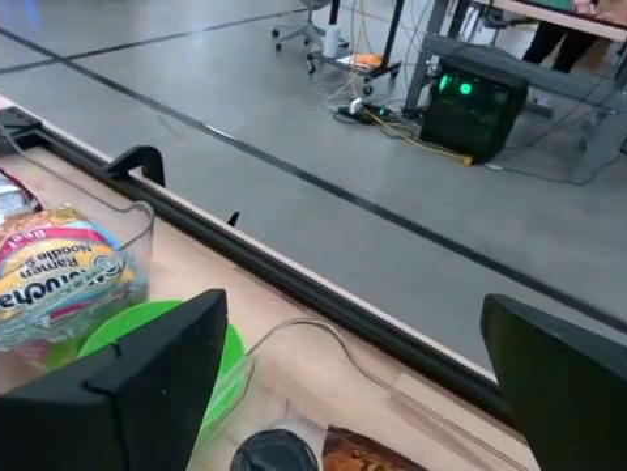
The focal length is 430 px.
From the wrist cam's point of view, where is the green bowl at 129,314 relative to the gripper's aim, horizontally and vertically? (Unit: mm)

left 162 mm / down 122 mm

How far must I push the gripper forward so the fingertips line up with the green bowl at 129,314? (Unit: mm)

200 mm

